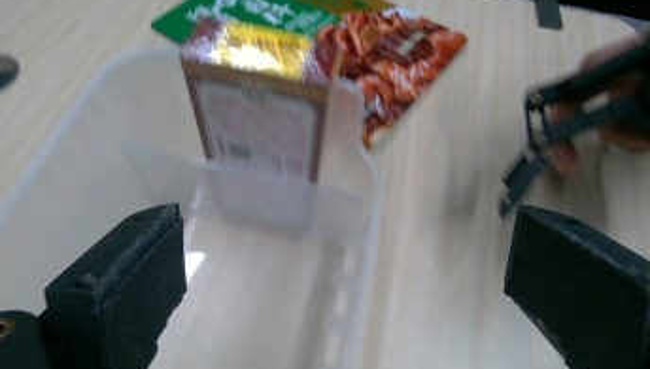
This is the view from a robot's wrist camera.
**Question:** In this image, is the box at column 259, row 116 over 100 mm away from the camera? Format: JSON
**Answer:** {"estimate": true}

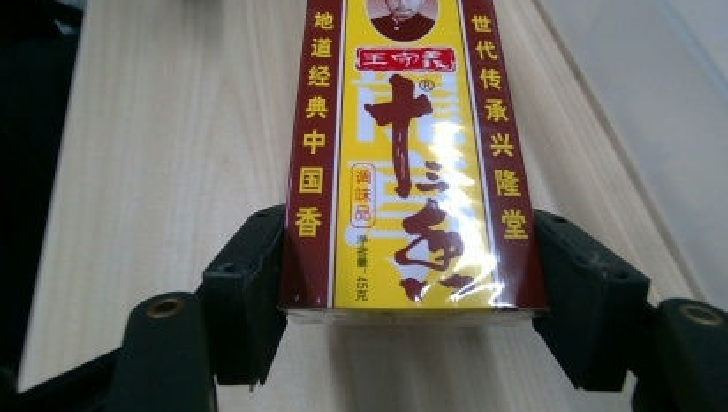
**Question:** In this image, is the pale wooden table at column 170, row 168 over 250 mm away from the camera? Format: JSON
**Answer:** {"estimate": false}

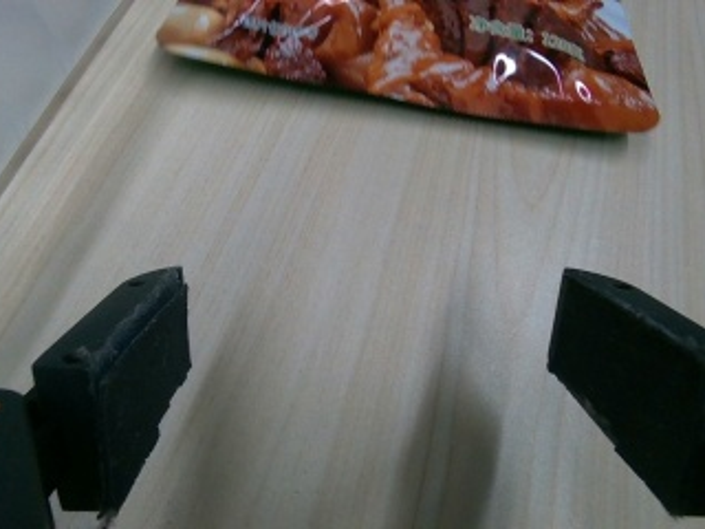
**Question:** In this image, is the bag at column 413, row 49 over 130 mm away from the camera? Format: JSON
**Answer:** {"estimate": true}

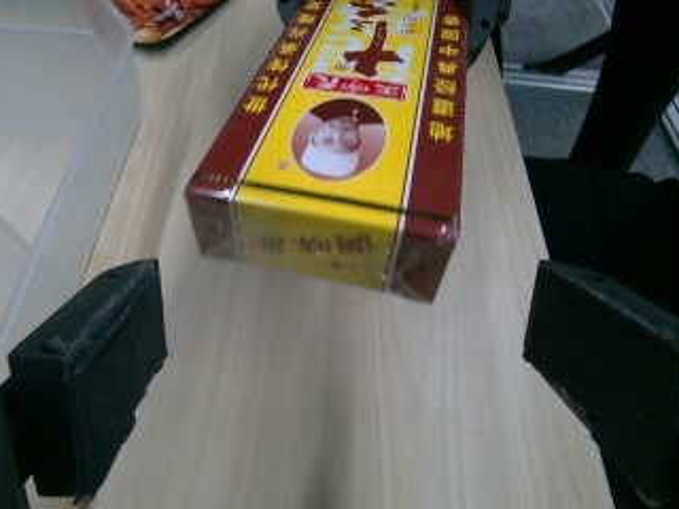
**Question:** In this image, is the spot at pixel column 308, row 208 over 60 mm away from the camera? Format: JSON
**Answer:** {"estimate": true}

